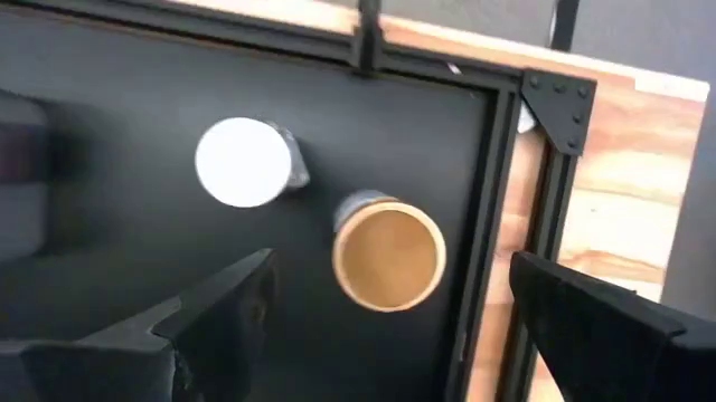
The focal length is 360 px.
Operator: Trimming the picture from its left side, which would disappear sooner: the tan-lidded jar at 387,256 or the white-capped jar at 244,164?
Robot: the white-capped jar
Operator: If the white-capped jar at 244,164 tows the tan-lidded jar at 387,256 behind it, which way is the pair heading in the image, left or right?
Robot: left
